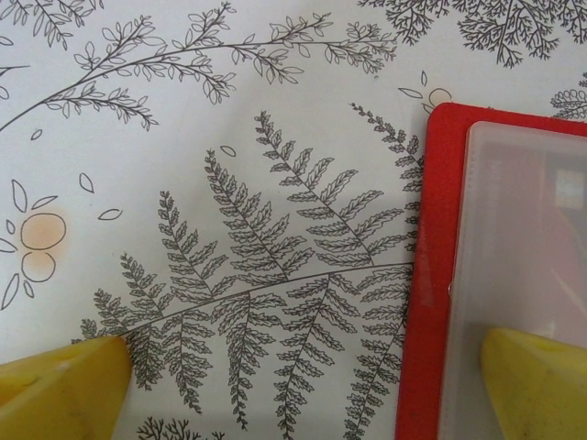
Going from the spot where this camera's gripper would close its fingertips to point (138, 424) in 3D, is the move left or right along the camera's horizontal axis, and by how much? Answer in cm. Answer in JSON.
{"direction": "left", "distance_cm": 4.4}

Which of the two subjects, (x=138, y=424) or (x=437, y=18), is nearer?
(x=138, y=424)

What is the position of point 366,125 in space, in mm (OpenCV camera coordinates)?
(21, -29, 110)

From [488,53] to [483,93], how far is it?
1.4cm

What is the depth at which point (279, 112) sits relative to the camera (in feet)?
0.36

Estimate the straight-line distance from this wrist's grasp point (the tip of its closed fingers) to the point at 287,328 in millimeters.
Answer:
8

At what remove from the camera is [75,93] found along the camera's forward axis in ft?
0.36

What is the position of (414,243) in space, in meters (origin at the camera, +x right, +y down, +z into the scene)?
(0.034, 0.007, 0.104)

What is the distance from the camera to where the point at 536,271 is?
0.340ft

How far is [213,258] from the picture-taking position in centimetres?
10.2

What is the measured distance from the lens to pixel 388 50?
0.375ft

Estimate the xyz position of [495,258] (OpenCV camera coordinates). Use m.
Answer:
(0.058, 0.011, 0.104)

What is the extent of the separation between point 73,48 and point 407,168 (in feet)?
0.36

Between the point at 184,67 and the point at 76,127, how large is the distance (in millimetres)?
38

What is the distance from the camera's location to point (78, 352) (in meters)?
0.08

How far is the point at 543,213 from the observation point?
107 mm

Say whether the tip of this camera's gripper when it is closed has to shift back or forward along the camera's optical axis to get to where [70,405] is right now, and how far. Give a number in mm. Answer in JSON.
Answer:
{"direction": "back", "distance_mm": 22}

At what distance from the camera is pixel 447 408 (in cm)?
9.6

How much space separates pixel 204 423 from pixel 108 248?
0.181 feet

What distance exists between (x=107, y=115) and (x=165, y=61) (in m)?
0.03

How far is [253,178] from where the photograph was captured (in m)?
0.11

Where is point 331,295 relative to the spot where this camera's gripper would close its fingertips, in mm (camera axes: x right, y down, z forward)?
(8, -13, 8)
